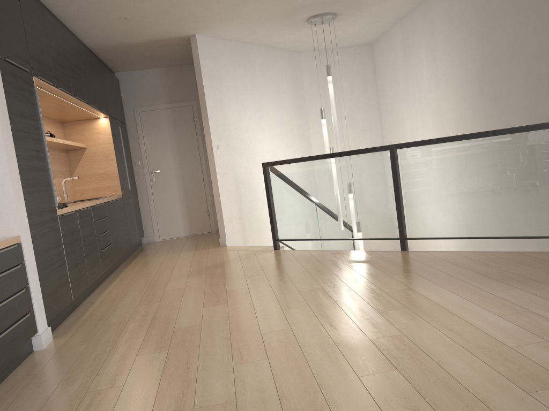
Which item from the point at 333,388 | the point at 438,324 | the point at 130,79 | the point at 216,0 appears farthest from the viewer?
the point at 130,79

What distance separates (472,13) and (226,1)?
2.53 m

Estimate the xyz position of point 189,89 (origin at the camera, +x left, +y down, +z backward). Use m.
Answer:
(1.34, -1.83, -7.51)

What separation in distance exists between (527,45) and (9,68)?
13.5ft

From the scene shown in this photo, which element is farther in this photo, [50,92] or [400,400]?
[50,92]

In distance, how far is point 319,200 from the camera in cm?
498

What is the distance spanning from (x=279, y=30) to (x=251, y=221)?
2570 mm

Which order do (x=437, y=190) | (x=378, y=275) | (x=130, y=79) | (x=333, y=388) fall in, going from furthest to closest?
(x=130, y=79), (x=437, y=190), (x=378, y=275), (x=333, y=388)

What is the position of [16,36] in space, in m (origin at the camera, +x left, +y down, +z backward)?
(1.86, -1.22, -3.42)

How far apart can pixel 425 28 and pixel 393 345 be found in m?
4.77

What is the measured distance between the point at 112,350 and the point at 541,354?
228 centimetres

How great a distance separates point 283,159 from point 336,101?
147 cm

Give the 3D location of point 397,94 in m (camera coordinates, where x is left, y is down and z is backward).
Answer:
(-1.83, -1.66, -7.09)

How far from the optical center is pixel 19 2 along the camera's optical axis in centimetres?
360

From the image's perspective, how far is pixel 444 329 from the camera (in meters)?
2.48

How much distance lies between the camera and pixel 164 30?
18.3 ft

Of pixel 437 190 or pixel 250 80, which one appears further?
pixel 250 80

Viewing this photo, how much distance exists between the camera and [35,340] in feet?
9.97

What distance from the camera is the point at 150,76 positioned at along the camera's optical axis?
7424mm

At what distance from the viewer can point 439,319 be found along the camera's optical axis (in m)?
2.62

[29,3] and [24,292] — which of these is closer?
[24,292]

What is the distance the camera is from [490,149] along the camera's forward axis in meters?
3.89

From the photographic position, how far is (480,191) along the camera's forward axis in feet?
13.1
